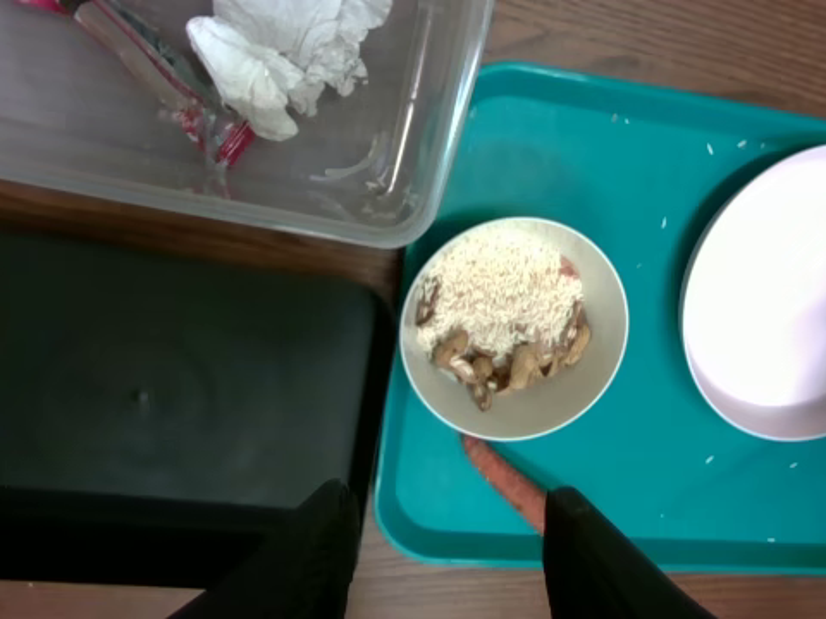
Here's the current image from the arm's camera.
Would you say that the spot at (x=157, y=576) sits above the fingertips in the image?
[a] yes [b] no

b

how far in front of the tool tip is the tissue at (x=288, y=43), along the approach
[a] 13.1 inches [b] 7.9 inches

b

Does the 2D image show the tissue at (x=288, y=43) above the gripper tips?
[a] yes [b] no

a

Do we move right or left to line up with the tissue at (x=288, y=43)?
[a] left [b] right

a

